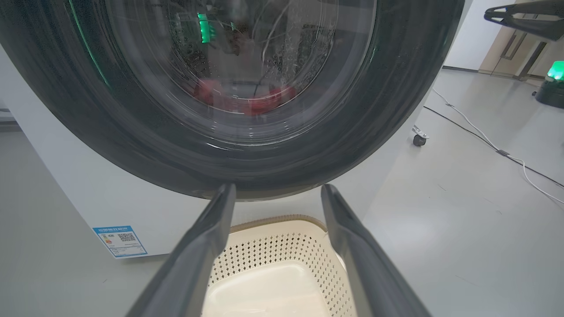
Need the camera-distance difference: the spot at pixel (241,301) minus the spot at pixel (218,111).
A: 0.40m B: 0.19m C: 0.84m D: 0.09m
-> D
Need the camera-distance difference: the spot at pixel (485,162) minus the spot at pixel (134,13).
A: 1.66m B: 0.76m
-> B
Need the camera-distance difference: the spot at pixel (468,162) minus the spot at pixel (126,254).
A: 1.08m B: 4.07m C: 0.56m D: 2.10m
-> C
What's the distance from my viewpoint to the spot at pixel (217,298)?
A: 1.69m B: 0.82m C: 0.20m D: 0.40m
-> D
how far is the spot at pixel (134,13) from the spot at pixel (126,254) in real life
A: 0.42m B: 0.74m C: 0.24m
-> A
Not the pixel distance, the real one: how far is the spot at pixel (241,301) from the spot at pixel (218,111)?
A: 0.35m B: 0.18m
-> A
